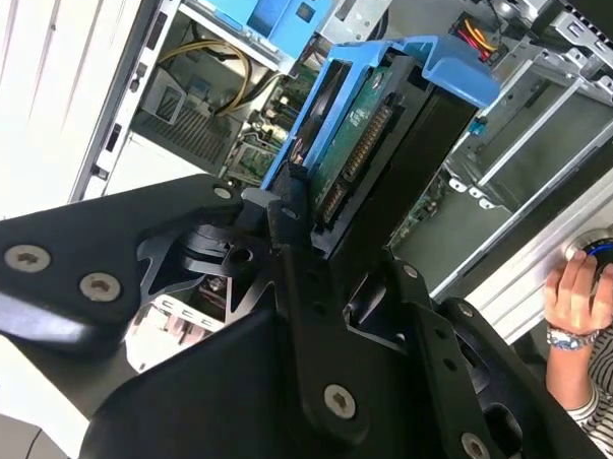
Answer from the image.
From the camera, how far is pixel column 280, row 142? ~47.6 centimetres
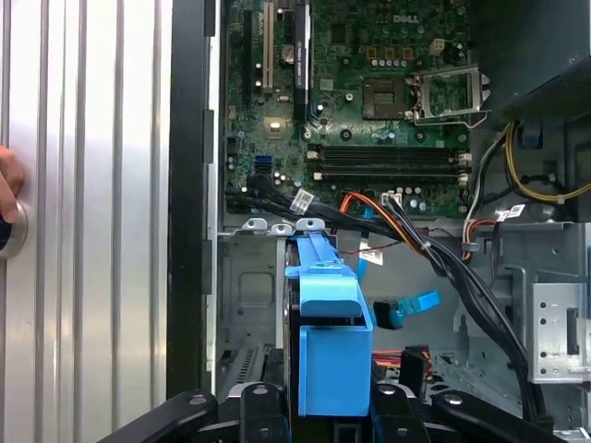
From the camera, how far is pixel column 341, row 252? ~31.3 centimetres
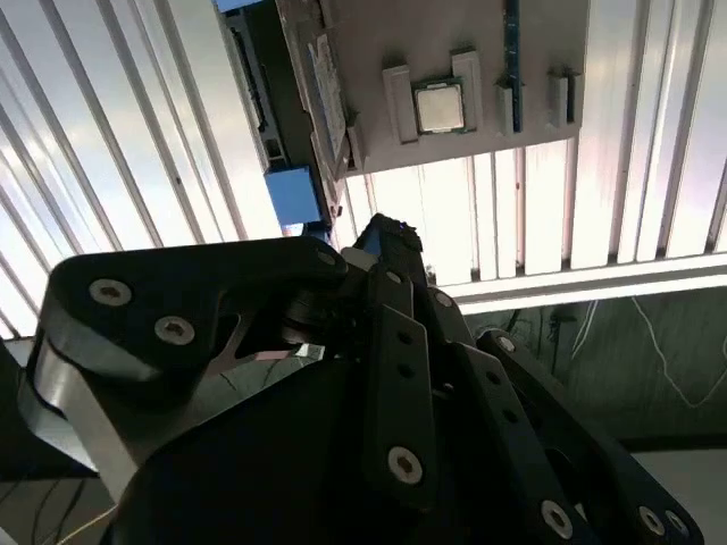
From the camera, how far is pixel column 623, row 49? ~30.9 centimetres
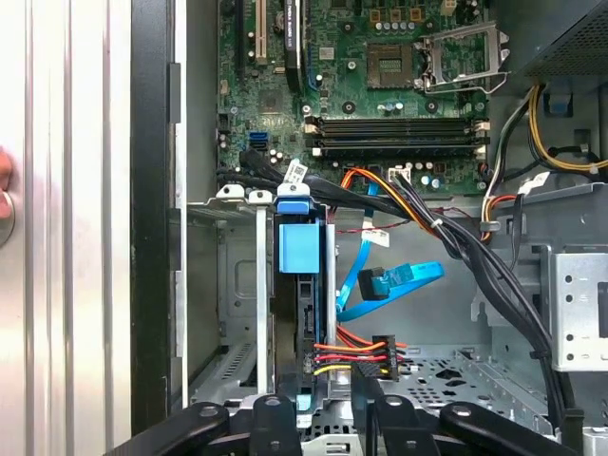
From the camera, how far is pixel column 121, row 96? ~37.1 centimetres
